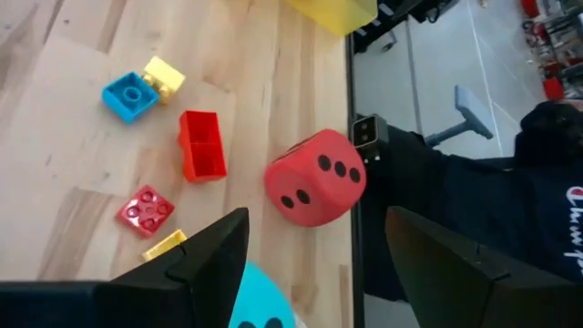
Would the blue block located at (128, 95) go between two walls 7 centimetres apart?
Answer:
Yes.
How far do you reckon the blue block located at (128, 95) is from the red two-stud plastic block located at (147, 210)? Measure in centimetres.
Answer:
10.3 centimetres.
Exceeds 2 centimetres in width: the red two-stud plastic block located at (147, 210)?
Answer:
Yes.
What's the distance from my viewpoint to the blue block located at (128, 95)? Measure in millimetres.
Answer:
259 millimetres.
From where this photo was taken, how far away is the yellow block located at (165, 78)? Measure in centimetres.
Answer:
26.7 centimetres.
